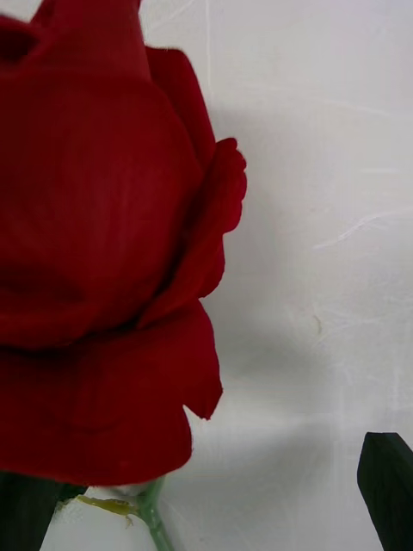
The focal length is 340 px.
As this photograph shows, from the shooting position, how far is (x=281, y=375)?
4.49 inches

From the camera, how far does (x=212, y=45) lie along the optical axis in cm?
9.3

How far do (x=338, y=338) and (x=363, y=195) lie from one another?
0.05 meters

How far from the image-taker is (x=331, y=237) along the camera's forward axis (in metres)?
0.10

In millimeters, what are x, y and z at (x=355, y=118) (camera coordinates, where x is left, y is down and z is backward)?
(-44, -46, -97)

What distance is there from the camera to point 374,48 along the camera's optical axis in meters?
0.09

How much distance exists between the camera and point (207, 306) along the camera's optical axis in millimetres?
109

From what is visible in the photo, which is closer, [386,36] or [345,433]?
[386,36]

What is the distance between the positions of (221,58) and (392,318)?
0.313 feet

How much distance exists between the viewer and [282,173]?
0.10 metres

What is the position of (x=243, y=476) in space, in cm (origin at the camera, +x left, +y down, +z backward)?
(-1.5, 7.3, -12.2)

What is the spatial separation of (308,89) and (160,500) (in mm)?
147

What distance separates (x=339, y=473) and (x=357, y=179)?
0.10 meters

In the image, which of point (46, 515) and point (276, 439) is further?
point (276, 439)

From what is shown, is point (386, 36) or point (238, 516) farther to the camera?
point (238, 516)

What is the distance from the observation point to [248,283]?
0.11m

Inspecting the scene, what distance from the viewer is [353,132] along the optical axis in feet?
0.32

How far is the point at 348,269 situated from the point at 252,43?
0.07 m

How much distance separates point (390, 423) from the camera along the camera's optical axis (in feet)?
0.39

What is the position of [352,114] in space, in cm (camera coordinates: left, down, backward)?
(-4.3, -4.7, -9.7)

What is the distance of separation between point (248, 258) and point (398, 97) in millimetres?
63
